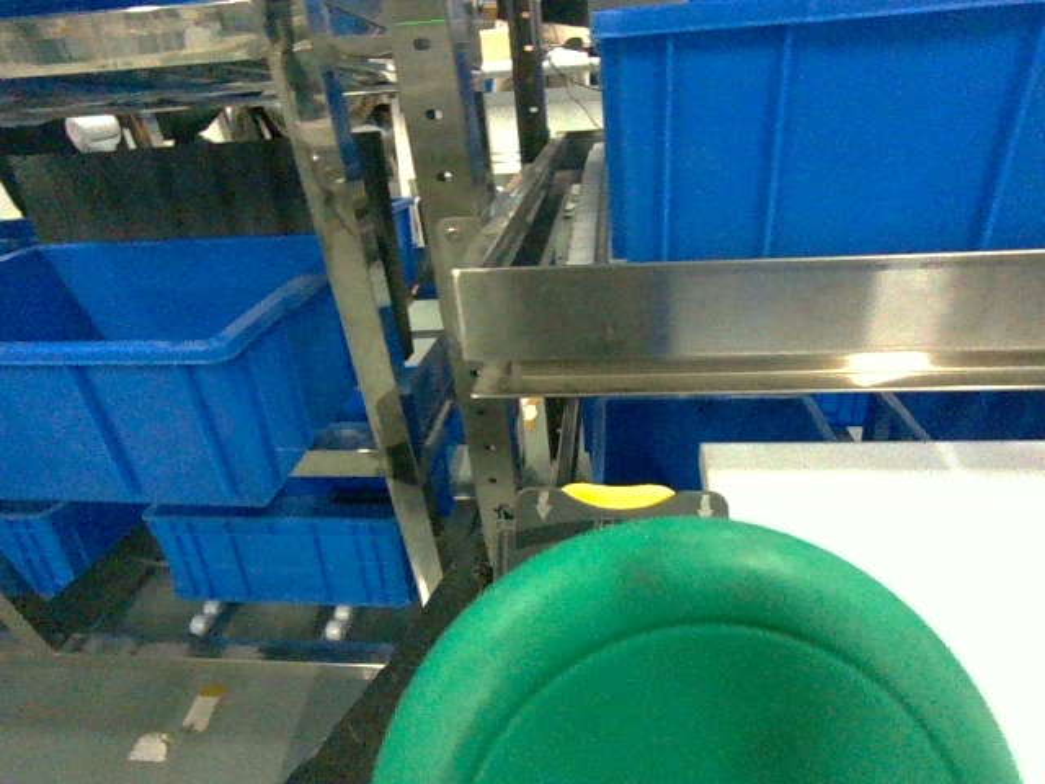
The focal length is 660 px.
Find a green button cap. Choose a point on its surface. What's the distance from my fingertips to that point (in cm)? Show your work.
Where the fingertips would meet: at (590, 549), depth ≈ 10.1 cm
Green button cap: at (702, 655), depth ≈ 8.0 cm
Ahead = object depth − fingertip depth = 8.0 − 10.1 = -2.1 cm
Right of the fingertips ≈ 1.2 cm
Down from the fingertips ≈ 0.8 cm
Straight-line distance = √(ahead² + right² + down²) = √((-2.1)² + 1.2² + 0.8²) = 2.5 cm
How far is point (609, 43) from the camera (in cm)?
40.3
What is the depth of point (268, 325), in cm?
58.3
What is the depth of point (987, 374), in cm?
43.5
